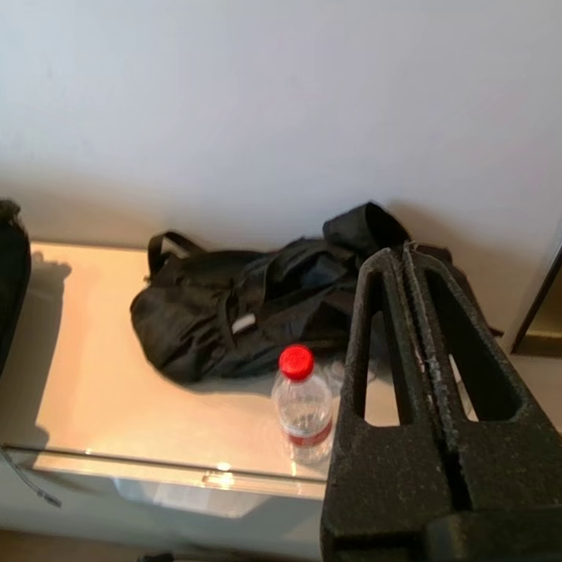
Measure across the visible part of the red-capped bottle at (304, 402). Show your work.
True span ≈ 6.0 cm
Opposite edges: (277, 411), (331, 395)
Span in the image = √((331 - 277)² + (411 - 395)²) = 56 px
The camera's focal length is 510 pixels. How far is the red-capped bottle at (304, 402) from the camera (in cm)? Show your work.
Depth = focal length × true span / span in the image = 510 × 6.0 / 56 = 54.6 cm
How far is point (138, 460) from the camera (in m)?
0.67
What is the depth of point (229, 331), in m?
0.67
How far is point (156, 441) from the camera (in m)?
0.68
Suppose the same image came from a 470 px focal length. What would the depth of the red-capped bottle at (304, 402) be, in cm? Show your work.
Depth = focal length × true span / span in the image = 470 × 6.0 / 56 = 50.4 cm
